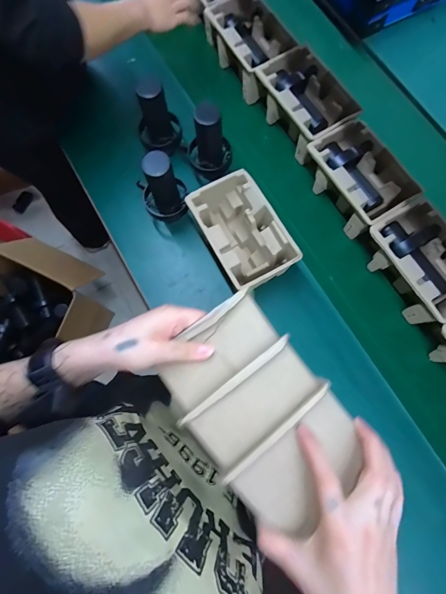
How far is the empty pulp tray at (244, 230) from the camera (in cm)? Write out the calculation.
Endpoints: (214, 180), (272, 278)
Actual size ≈ 23.9 cm
Size in pixels = √((272 - 214)² + (278 - 180)²) = 114 px
Focal length ≈ 310 px
Distance = focal length × actual size / size in pixels = 310 × 23.9 / 114 = 65.0 cm
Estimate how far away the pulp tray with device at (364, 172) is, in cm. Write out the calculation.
Endpoints: (324, 134), (385, 213)
Actual size ≈ 22.1 cm
Size in pixels = √((385 - 324)² + (213 - 134)²) = 100 px
Distance = focal length × actual size / size in pixels = 310 × 22.1 / 100 = 68.5 cm
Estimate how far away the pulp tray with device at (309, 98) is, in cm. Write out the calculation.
Endpoints: (265, 63), (326, 133)
Actual size ≈ 21.7 cm
Size in pixels = √((326 - 265)² + (133 - 63)²) = 93 px
Distance = focal length × actual size / size in pixels = 310 × 21.7 / 93 = 72.3 cm
